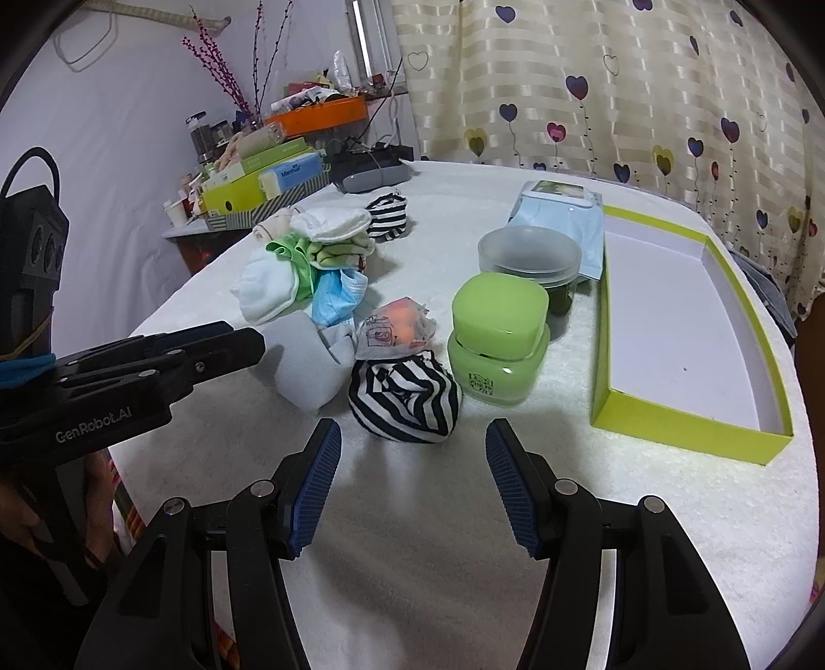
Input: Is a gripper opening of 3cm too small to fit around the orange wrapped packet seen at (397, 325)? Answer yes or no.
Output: yes
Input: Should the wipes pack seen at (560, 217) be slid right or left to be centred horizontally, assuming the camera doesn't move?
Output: left
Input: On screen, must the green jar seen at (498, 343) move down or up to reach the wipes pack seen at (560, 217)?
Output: up
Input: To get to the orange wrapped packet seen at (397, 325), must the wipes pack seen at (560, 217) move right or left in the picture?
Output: left
